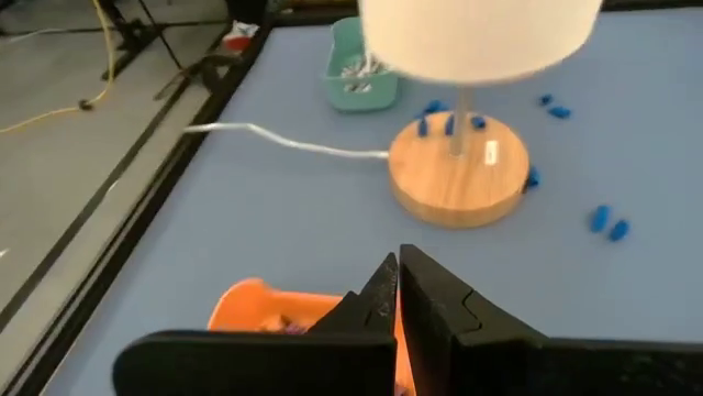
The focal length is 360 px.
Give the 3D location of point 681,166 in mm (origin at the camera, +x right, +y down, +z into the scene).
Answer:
(331, -35, 356)

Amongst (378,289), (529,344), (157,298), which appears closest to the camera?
(529,344)

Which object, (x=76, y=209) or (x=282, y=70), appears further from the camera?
(x=76, y=209)

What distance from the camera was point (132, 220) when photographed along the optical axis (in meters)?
0.391

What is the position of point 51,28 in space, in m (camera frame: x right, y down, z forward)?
(-2.647, -1.514, 3.077)

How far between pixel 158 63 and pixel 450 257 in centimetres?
273.3

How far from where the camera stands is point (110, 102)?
2.207 meters

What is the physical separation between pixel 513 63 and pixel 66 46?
3717mm

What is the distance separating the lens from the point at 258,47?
61.1 cm

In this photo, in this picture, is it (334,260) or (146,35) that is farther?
(146,35)

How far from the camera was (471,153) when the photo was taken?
1.187ft

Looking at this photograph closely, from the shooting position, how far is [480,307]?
67 millimetres

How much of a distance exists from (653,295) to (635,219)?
7.5 cm

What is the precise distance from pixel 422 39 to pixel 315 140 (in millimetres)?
262

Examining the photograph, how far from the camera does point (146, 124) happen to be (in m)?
2.002

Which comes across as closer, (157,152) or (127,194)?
(127,194)

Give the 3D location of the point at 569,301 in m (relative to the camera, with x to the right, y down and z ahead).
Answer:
(0.178, 0.083, 0.291)

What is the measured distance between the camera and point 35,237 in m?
1.590

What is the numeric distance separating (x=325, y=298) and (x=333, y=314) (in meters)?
0.226

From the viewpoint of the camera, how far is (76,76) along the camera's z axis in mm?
2487

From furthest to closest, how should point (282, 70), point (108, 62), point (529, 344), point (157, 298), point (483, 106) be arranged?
1. point (108, 62)
2. point (282, 70)
3. point (483, 106)
4. point (157, 298)
5. point (529, 344)

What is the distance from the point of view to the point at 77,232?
1.544 m

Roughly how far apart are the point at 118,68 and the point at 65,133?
67.5cm
